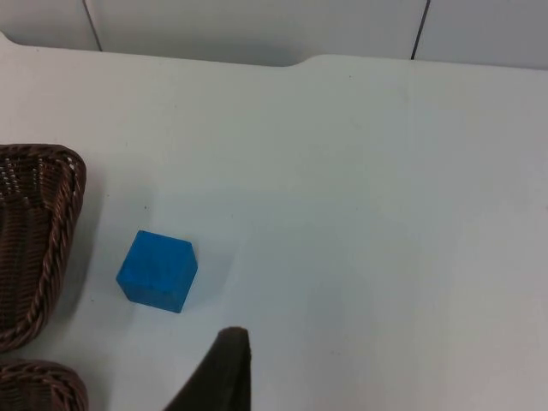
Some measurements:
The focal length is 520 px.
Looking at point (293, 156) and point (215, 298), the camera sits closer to point (215, 298).
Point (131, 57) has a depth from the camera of 64 centimeters.
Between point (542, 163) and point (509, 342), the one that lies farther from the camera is point (542, 163).
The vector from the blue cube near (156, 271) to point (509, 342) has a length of 31 centimeters.
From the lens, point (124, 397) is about 43 centimeters away.
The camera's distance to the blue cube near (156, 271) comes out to 44 centimeters.
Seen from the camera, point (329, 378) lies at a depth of 44 centimeters.
